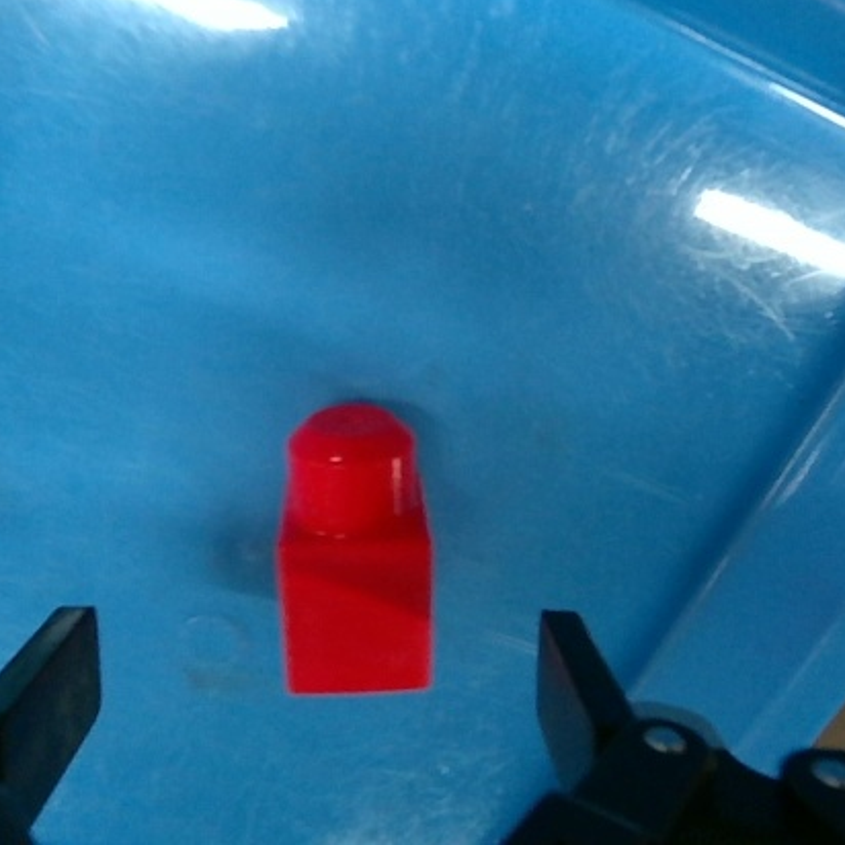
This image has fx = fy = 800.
If the two vertical halves of the frame changed places, would the part of the blue tray located at x=74, y=230 be found to the right of the centre line? Answer: yes
If the camera were level and pointing due south, would the blue tray located at x=74, y=230 be toward the west or east? Answer: east
